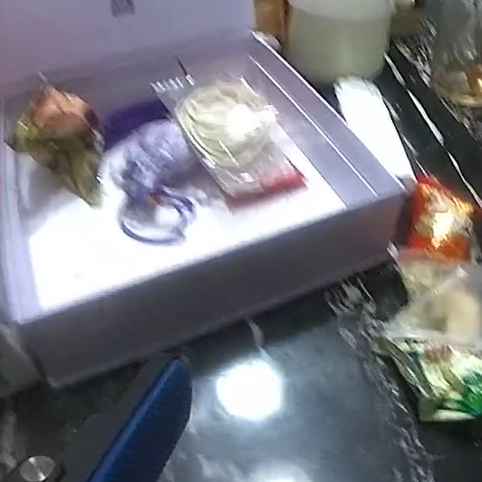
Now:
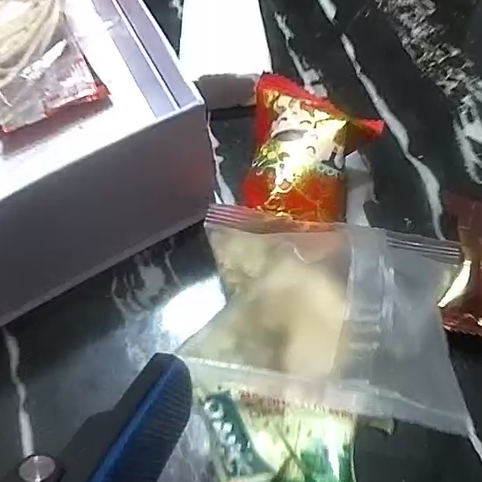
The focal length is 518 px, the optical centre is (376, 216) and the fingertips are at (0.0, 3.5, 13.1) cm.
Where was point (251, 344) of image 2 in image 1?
[425, 326]
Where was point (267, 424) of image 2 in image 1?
[439, 365]
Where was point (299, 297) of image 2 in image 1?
[453, 301]
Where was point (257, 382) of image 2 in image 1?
[433, 343]
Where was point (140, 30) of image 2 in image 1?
[335, 138]
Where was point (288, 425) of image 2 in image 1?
[452, 363]
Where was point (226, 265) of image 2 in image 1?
[410, 279]
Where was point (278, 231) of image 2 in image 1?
[441, 262]
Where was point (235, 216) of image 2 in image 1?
[412, 253]
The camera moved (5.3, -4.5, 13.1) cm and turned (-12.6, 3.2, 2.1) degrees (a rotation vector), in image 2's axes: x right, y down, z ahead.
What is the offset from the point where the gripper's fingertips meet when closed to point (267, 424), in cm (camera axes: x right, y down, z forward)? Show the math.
In image 1: (439, 365)
Lens distortion: noticeable, but triangulation still works here
Corrected for the turn = (439, 365) rotated by (12.6, -3.2, -2.1) degrees = (411, 245)
Disparity in y = 245 - 424 = -179 px
Pixels from centre = 245 - 216 = 29 px
Depth = (focal length * move down - pixels from centre * move ahead) / disparity = (518 * (-4.5) - 29 * 13.1) / (-179) = (-2331 - 379.9) / (-179) = -2710.9 / (-179) = 15.1 cm
Right of the camera: about -3.4 cm
Down from the camera: about 6.5 cm
From the fingertips = (right, down, depth) - fingertips = (-3.4, 6.5, 15.1) - (0.0, 3.5, 13.1) = (-3.4, 3.0, 2.0) cm
Would the fingertips close on that exact spot? no
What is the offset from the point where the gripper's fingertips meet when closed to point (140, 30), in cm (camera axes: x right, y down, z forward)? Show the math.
In image 1: (335, 138)
Lens distortion: too large to triangulate
Estimated depth: about 19.1 cm
Right of the camera: about -9.9 cm
Down from the camera: about -7.8 cm
From the fingertips = (right, down, depth) - fingertips = (-9.9, -7.8, 19.1) - (0.0, 3.5, 13.1) = (-9.9, -11.3, 6.0) cm
Would the fingertips close on that exact spot? no
